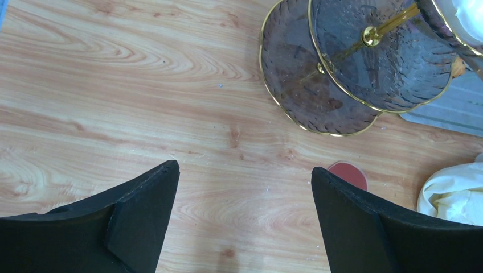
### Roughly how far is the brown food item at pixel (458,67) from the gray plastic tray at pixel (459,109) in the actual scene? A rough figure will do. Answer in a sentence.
Measured point to point, the brown food item at pixel (458,67) and the gray plastic tray at pixel (459,109) are 8 cm apart.

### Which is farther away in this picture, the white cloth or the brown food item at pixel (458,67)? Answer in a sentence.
Of the white cloth and the brown food item at pixel (458,67), the one sitting further away is the brown food item.

